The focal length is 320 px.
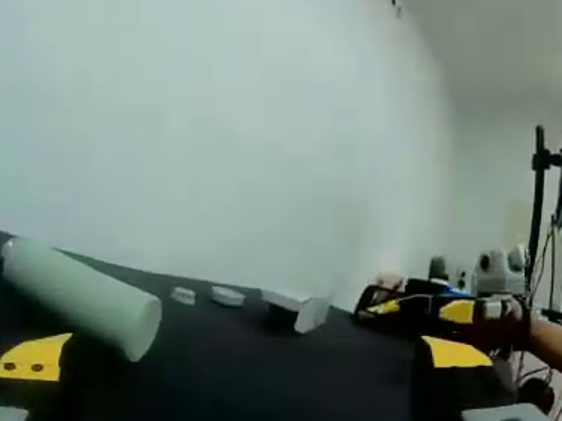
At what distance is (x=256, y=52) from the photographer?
77.3 centimetres

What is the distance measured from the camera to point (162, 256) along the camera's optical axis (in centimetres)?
64.9

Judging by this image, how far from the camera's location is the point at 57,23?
1.311ft

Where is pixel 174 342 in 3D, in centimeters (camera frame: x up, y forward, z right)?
(-13.3, 28.2, -10.3)

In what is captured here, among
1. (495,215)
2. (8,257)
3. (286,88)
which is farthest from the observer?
(495,215)

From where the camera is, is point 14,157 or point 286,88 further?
point 286,88

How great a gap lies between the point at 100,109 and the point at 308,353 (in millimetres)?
548

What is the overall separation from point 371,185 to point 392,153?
259mm

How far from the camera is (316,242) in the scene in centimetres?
105.2

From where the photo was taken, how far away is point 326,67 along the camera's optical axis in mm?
1002

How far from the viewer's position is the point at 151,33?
55.1 cm

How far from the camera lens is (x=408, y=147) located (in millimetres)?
1576

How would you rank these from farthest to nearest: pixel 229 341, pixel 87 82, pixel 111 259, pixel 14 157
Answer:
pixel 111 259
pixel 87 82
pixel 14 157
pixel 229 341

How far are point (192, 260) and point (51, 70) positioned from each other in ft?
1.686

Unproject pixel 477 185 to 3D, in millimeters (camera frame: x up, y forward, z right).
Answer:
(187, 2228, 1627)

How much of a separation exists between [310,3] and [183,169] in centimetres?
74.2

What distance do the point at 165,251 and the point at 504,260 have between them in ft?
2.090

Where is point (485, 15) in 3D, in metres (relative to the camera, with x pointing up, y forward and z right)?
(1.171, 1.368, 1.316)

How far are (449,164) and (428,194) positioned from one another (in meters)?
0.599

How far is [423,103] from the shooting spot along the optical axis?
1.732m

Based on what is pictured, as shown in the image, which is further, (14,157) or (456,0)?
(456,0)

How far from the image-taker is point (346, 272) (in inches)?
48.33

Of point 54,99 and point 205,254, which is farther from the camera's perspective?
point 205,254
